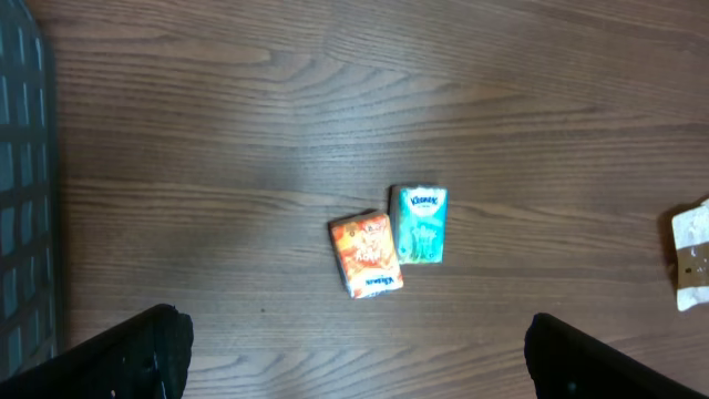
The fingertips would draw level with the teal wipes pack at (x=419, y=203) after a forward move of 9 inches.
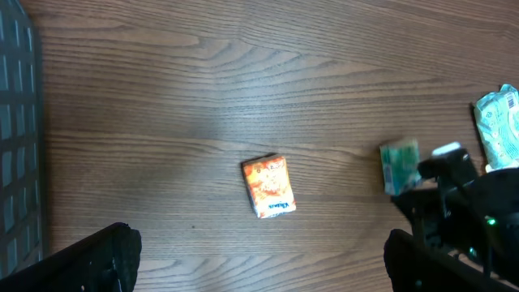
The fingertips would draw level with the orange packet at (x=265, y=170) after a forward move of 8 inches.
